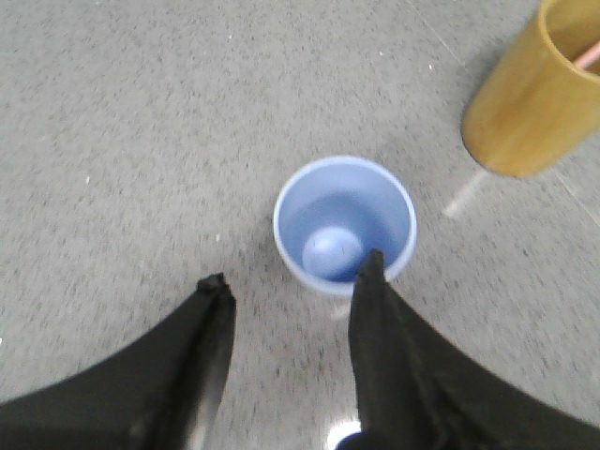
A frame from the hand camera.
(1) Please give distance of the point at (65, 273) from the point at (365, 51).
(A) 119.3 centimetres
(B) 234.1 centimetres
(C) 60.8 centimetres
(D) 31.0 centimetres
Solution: (D) 31.0 centimetres
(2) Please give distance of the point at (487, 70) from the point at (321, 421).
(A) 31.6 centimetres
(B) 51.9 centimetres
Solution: (A) 31.6 centimetres
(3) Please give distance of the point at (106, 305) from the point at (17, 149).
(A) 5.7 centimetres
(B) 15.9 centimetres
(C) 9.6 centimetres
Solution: (B) 15.9 centimetres
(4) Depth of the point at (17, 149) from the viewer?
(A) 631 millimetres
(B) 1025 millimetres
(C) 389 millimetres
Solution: (C) 389 millimetres
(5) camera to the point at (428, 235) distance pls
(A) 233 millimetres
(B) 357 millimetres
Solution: (B) 357 millimetres
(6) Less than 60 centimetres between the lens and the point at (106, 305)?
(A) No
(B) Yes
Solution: (B) Yes
